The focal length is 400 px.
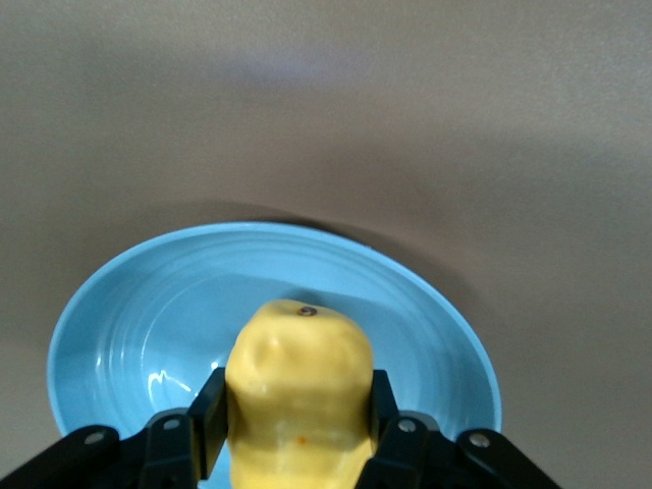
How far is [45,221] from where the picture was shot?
0.169 metres

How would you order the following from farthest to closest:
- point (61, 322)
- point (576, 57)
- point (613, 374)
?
point (613, 374) > point (61, 322) > point (576, 57)

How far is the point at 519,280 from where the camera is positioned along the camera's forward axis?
165 millimetres

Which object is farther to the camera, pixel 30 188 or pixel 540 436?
pixel 540 436

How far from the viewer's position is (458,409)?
176mm

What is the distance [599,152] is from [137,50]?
0.561 feet

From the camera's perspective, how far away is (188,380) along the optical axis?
7.58 inches

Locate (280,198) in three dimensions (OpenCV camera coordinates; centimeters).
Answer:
(-1.9, -1.9, 15.7)

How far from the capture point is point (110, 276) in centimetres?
15.2

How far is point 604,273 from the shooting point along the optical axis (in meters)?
0.161

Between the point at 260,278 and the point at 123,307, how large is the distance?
6.2 cm

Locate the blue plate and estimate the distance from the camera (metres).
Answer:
(133, 316), 0.177 metres

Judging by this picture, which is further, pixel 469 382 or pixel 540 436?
pixel 540 436

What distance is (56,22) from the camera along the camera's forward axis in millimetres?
137

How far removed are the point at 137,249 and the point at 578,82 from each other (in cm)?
16.7

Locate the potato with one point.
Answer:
(299, 393)

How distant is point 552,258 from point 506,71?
7.6 cm

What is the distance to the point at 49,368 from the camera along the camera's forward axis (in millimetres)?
166

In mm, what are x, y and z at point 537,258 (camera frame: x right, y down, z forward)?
(85, 5, 161)
